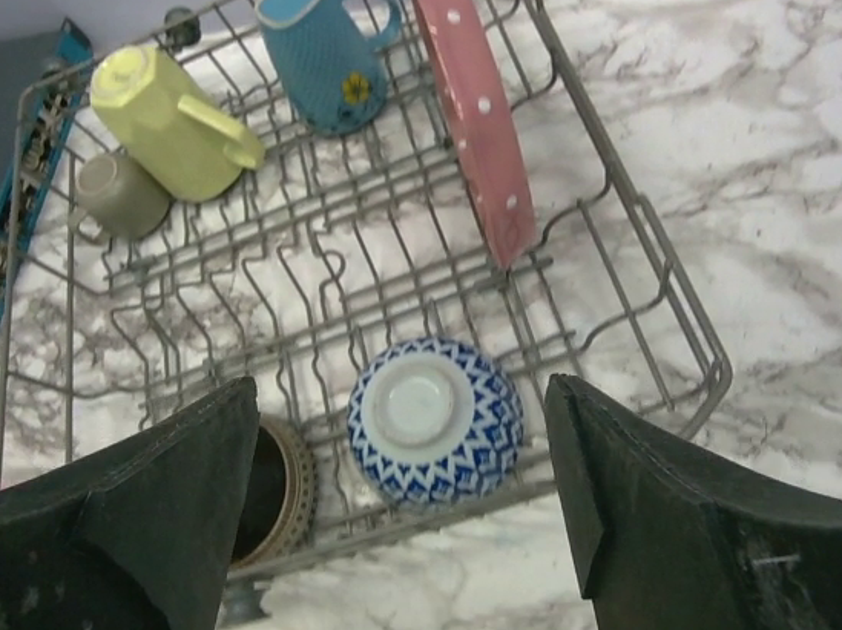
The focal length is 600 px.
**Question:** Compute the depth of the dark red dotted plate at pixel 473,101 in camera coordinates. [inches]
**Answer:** Roughly 11.0in.

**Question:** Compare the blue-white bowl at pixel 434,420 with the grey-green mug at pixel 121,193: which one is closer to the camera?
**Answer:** The blue-white bowl.

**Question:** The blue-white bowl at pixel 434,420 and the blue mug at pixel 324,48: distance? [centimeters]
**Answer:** Roughly 28.7cm.

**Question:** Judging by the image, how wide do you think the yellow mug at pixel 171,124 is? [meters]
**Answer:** Roughly 0.076m.

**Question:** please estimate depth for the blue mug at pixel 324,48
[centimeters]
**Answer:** Roughly 44.3cm.

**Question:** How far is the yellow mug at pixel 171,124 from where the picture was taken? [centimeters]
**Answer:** Roughly 45.4cm.

